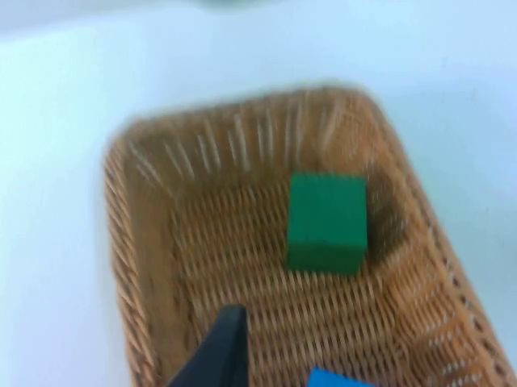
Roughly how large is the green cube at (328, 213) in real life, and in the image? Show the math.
Physical span ~ 6.6 cm
Edge pixels: (325, 271), (331, 175)
Span in the image = sqrt((331 - 325)**2 + (271 - 175)**2) = 96 px
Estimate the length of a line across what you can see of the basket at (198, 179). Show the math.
Physical span ~ 20.1 cm
Edge pixels: (112, 238), (444, 236)
Span in the image = sqrt((444 - 112)**2 + (238 - 236)**2) = 332 px
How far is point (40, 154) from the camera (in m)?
0.408
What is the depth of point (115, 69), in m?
0.456
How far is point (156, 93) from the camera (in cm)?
44.2
